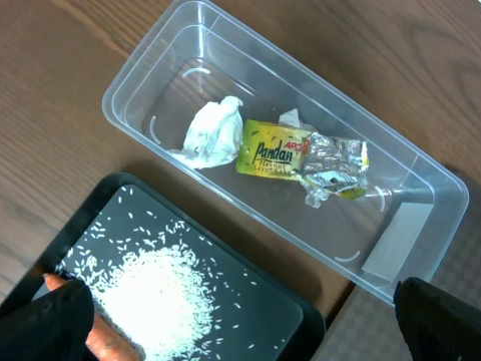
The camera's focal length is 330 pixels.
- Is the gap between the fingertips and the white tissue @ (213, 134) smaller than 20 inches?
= yes
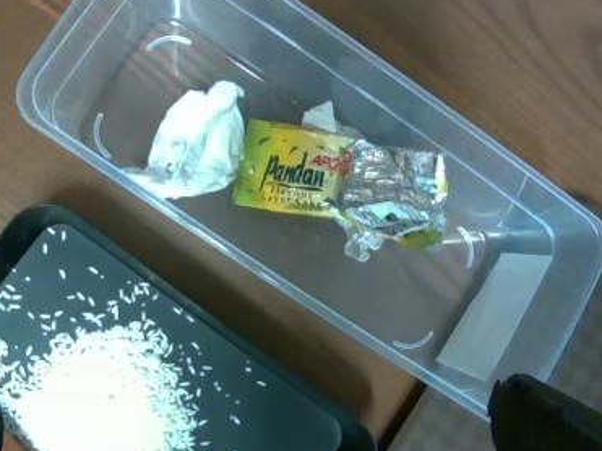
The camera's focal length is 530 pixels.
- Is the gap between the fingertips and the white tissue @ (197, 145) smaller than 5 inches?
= no
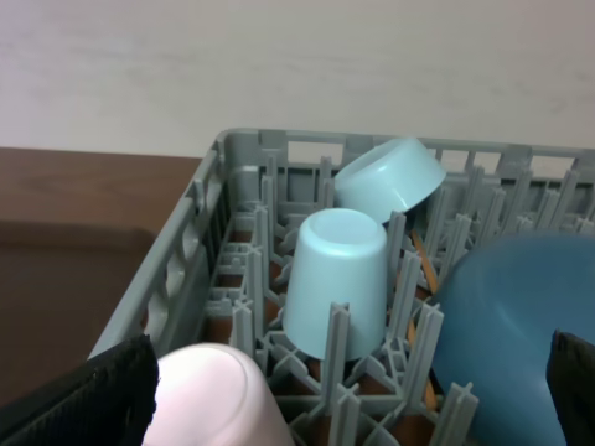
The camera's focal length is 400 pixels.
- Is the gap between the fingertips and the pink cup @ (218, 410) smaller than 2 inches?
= no
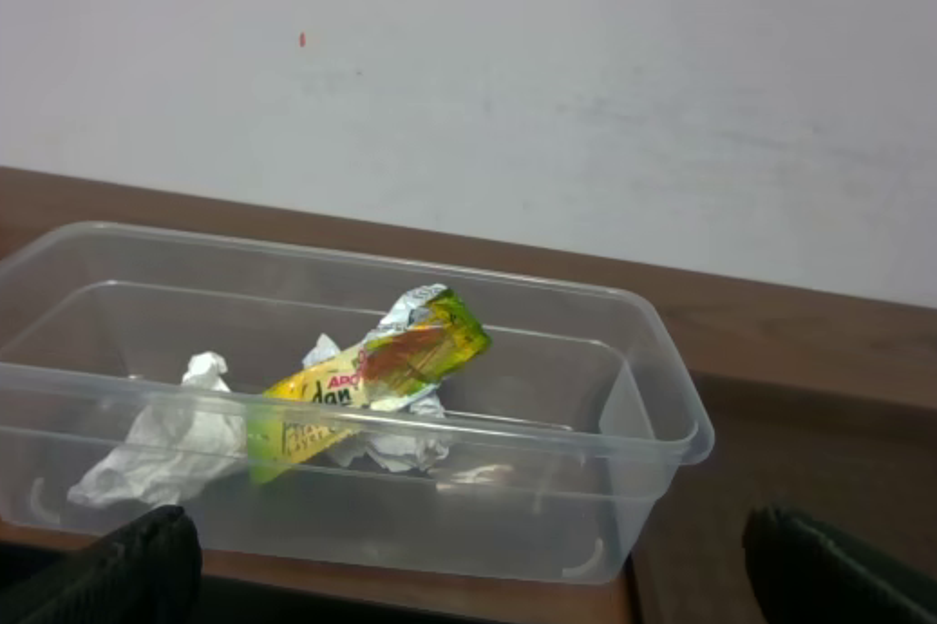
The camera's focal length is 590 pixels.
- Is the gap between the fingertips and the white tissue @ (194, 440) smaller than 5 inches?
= no
